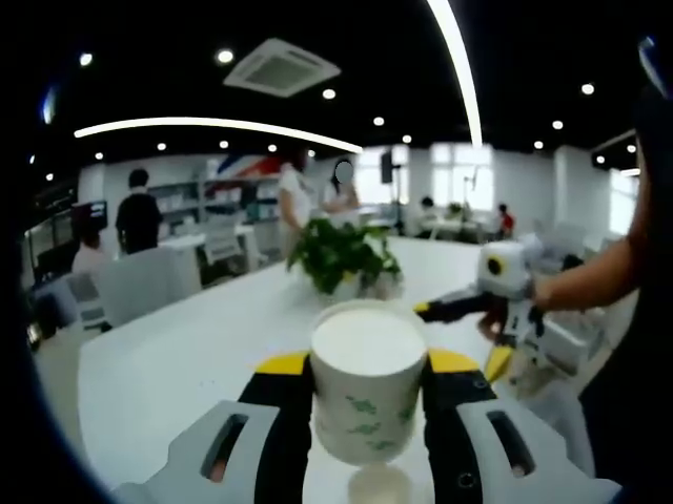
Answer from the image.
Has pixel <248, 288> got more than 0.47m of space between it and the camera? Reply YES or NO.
YES
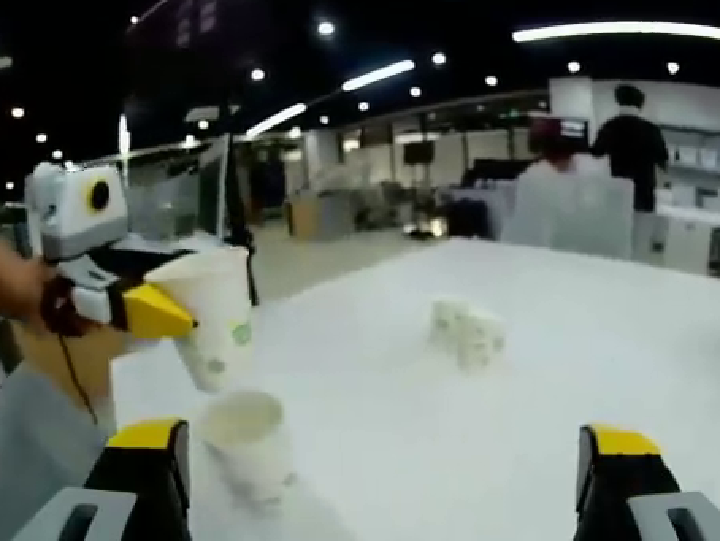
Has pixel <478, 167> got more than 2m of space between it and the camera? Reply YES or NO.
YES
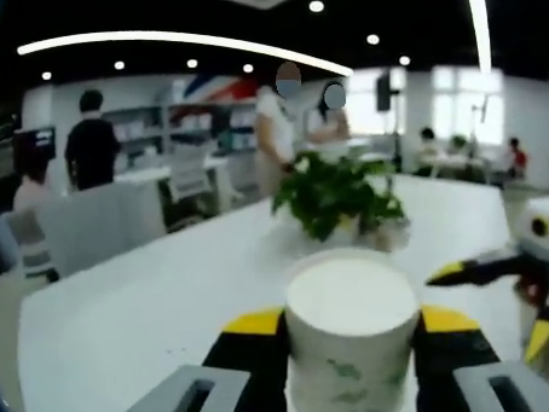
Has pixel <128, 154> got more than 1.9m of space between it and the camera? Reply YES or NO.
YES
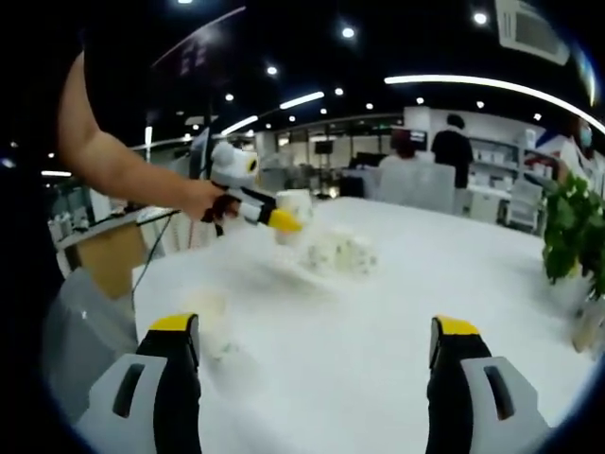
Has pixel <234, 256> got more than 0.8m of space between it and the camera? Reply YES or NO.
NO
